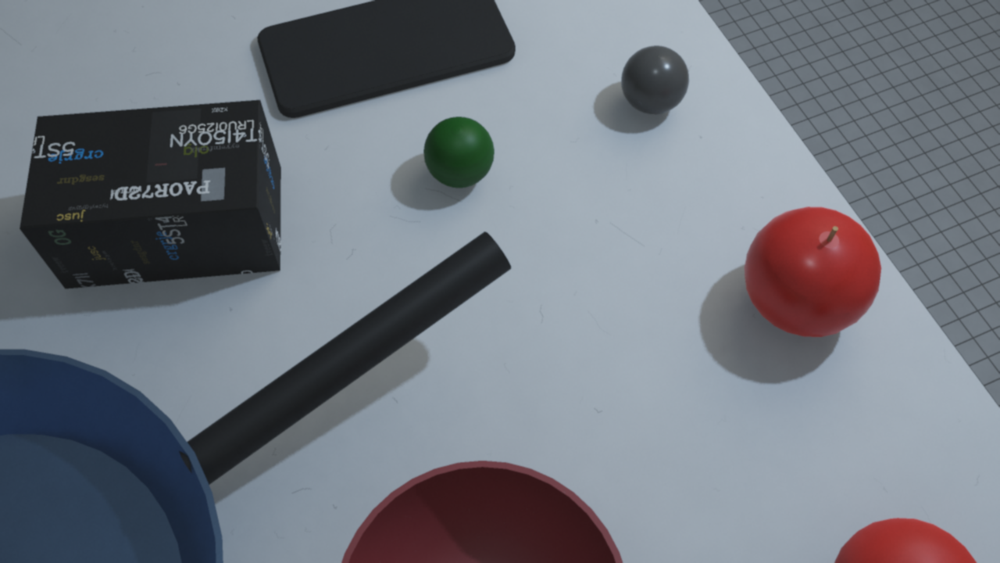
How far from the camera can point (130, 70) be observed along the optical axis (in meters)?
0.614

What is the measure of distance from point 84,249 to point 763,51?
4.655 ft

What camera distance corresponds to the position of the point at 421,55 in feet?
2.005

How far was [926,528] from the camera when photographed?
425 millimetres

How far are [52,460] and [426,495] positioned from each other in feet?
0.621

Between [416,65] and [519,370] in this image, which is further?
[416,65]

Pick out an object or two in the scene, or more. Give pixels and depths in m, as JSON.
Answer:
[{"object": "phone", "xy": [379, 50], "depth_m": 0.613}]

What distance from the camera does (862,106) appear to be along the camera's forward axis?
5.399ft

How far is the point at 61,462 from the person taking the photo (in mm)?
486

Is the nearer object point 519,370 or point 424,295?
point 424,295

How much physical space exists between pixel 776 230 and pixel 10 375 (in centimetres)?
37.8

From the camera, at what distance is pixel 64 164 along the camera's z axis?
1.651 ft

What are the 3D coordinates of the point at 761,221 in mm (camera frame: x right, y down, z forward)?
(147, -34, 563)

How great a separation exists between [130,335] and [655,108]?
317mm

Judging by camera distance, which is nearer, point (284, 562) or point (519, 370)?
point (284, 562)

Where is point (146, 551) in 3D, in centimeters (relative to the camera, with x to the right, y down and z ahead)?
(-16.5, 12.6, 46.5)

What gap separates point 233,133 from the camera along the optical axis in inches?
20.23

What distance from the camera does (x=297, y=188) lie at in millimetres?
572
